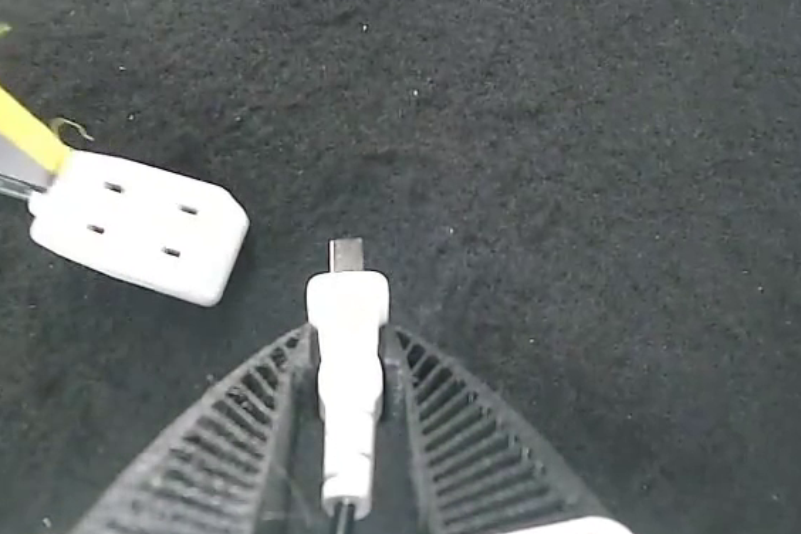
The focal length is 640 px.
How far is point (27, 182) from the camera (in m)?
0.165
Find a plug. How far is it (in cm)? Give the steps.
Pixel: (350, 364)
Edge pixels: (347, 239), (347, 509)
Size in the image = 509 − 239 = 270 px
True size ≈ 5.3 cm
Distance from the camera = focal length × true size ÷ size in the image = 640 × 5.3 ÷ 270 = 12.6 cm
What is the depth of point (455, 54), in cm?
20.4
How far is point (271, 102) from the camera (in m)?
0.200
